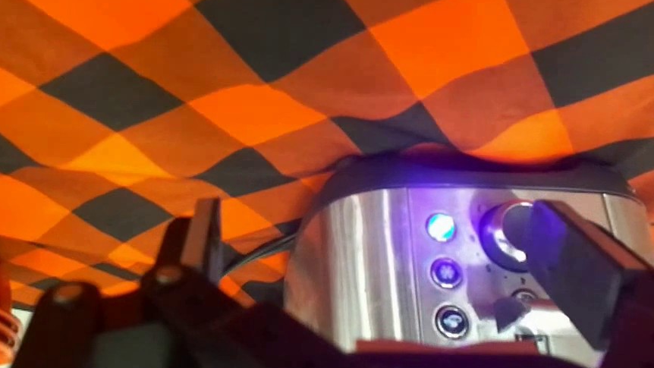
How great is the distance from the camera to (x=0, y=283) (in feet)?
1.011

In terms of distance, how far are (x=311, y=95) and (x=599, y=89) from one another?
0.348ft

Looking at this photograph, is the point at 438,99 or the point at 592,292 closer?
the point at 592,292

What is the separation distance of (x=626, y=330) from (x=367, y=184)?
14.4 centimetres

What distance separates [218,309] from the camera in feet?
0.341

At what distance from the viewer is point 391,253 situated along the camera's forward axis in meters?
0.227

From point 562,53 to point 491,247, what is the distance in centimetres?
7.7

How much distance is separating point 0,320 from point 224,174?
156 mm

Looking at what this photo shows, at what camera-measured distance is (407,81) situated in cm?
20.8

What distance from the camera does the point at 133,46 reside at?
187mm

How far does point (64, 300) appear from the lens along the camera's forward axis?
10.1 cm

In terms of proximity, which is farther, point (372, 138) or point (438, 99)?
point (372, 138)

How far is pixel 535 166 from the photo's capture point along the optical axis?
0.843 ft

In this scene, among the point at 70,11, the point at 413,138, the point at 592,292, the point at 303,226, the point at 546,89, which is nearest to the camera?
the point at 592,292

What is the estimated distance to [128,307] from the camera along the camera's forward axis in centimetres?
11.1

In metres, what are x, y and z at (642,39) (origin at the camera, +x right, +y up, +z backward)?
(0.103, 0.048, -0.193)

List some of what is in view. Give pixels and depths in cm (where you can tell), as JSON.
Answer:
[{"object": "toaster", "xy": [350, 261], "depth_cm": 23.1}, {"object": "cord", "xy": [262, 250]}, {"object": "knob", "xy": [498, 241], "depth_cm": 22.6}]

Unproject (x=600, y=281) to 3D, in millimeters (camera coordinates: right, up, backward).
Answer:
(62, -22, -137)
